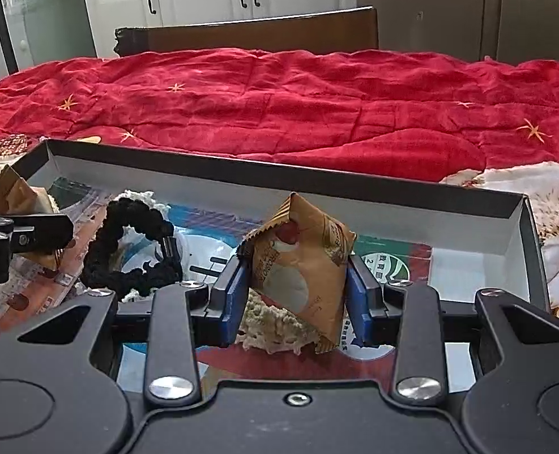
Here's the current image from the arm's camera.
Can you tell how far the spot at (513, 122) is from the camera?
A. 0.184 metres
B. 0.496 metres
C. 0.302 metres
C. 0.302 metres

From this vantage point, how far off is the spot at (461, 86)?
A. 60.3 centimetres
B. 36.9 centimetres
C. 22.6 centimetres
B. 36.9 centimetres

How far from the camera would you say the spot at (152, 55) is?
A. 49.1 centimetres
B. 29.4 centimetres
A. 49.1 centimetres

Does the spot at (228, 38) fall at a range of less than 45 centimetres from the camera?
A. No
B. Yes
A. No

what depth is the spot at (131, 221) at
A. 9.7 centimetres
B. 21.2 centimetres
B. 21.2 centimetres

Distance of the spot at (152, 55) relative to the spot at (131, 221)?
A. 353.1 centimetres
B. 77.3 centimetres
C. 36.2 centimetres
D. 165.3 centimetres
C. 36.2 centimetres

